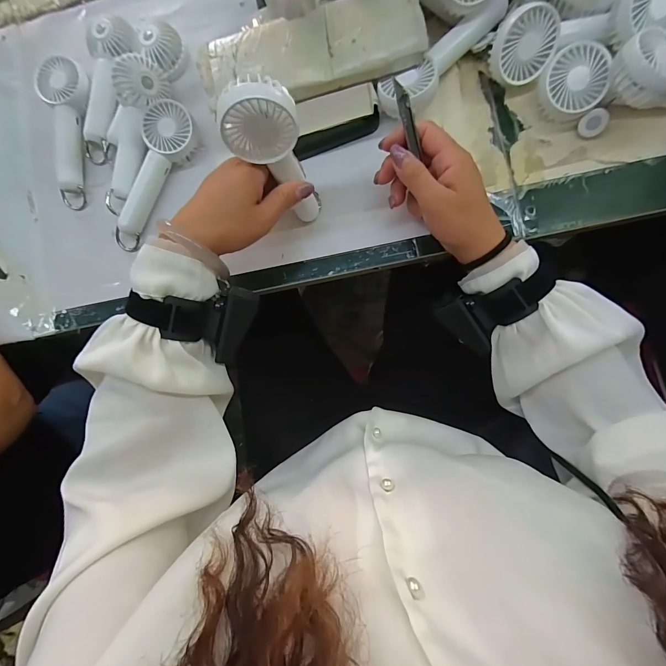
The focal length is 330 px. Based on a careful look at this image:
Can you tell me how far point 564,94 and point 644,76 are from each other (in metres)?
0.06

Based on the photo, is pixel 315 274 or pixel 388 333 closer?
pixel 315 274

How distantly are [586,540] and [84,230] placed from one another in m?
0.54

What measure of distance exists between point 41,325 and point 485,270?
0.50 meters

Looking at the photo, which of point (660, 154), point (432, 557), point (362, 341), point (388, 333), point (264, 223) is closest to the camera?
point (432, 557)

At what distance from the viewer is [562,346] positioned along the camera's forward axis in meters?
0.28

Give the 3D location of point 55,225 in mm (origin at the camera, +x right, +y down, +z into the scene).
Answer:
(-340, -132, 397)

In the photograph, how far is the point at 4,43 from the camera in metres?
0.42

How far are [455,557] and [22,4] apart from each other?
29.75 inches

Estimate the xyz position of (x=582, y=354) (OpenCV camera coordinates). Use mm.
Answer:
(199, 17, 268)

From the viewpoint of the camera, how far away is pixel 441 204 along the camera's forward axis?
11.07 inches

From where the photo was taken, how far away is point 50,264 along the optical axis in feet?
1.29

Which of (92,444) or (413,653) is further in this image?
(92,444)

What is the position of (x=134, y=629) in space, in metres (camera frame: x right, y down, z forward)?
(-0.106, 0.157, 0.172)

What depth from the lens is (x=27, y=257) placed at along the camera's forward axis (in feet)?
1.29

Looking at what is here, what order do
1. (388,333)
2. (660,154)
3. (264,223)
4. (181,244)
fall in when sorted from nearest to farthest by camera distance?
(181,244)
(264,223)
(660,154)
(388,333)

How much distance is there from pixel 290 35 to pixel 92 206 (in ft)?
0.95

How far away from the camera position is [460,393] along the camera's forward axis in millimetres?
508

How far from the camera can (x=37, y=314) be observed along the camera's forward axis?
39.2cm

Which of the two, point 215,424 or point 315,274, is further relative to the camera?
point 315,274

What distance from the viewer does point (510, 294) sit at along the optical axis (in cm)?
29.2

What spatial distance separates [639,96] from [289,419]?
52.6 centimetres

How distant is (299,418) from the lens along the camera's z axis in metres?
0.53
